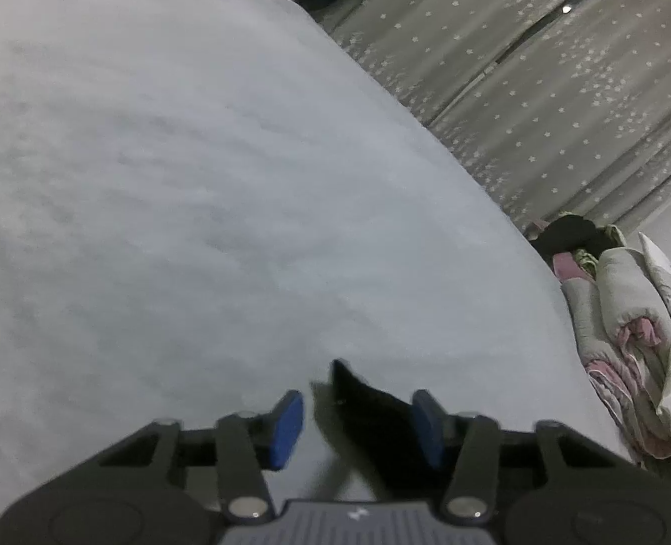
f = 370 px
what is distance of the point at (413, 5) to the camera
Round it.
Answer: roughly 168 cm
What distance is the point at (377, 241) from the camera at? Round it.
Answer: roughly 35 cm
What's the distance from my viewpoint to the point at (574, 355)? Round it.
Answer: roughly 73 cm
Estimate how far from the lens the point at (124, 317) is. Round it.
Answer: roughly 14 cm
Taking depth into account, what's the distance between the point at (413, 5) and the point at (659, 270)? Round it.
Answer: roughly 181 cm
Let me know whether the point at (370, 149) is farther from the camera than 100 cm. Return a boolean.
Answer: false
